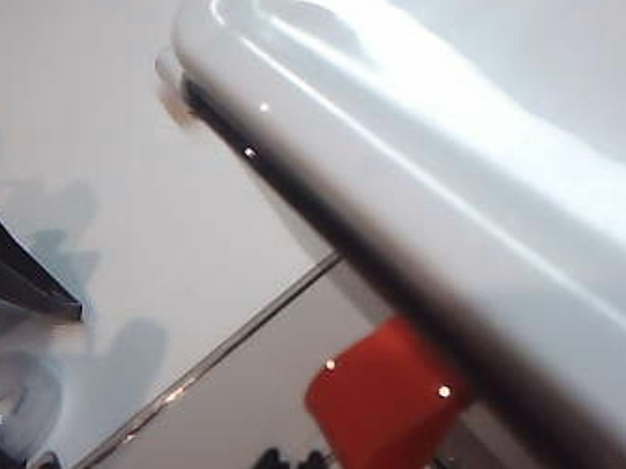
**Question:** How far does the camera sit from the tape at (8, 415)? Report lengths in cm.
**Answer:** That's 32.1 cm.

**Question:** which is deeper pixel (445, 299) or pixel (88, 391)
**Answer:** pixel (88, 391)

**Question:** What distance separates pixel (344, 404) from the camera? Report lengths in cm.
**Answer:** 11.0 cm.

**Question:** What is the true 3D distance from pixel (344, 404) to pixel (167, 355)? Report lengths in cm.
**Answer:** 22.1 cm or so.

